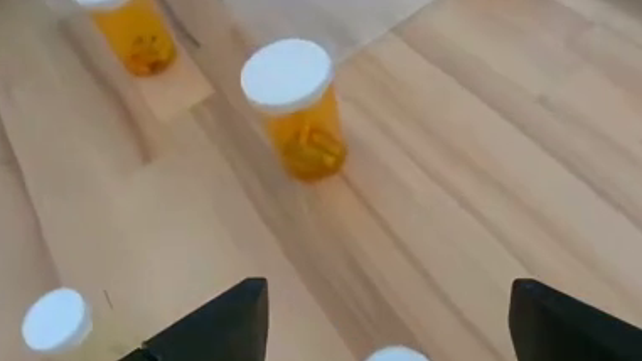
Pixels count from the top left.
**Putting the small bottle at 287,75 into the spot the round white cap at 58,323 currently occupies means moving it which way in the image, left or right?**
left

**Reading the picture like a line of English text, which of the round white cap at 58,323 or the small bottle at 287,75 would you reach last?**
the small bottle

